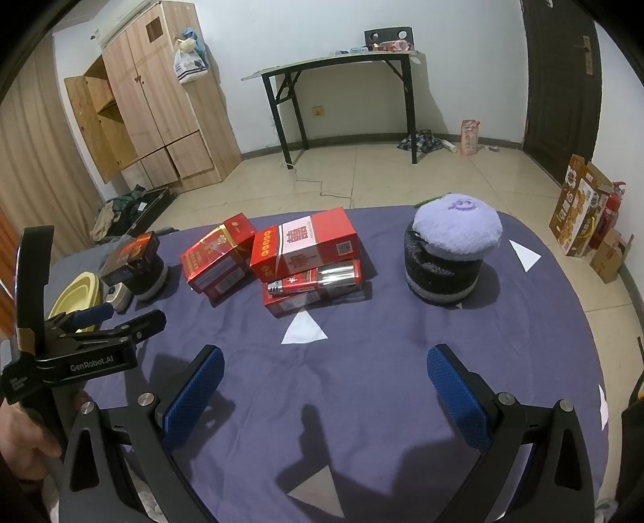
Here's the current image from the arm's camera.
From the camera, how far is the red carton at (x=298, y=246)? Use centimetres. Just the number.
19.4
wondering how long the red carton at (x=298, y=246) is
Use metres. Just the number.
0.083
